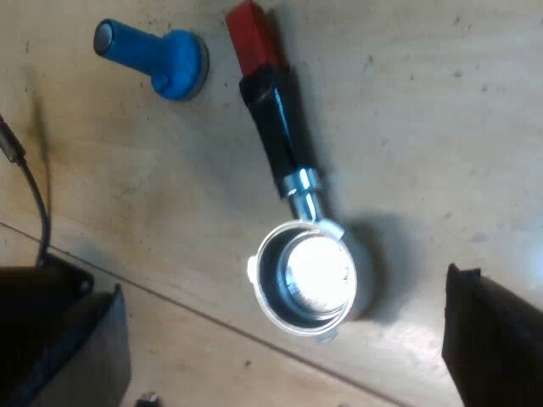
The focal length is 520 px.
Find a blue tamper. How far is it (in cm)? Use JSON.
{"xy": [165, 55], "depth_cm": 36.0}
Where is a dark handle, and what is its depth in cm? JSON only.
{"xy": [280, 127], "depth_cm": 30.1}
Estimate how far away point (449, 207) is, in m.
0.260
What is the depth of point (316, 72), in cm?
31.8
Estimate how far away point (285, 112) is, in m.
0.301
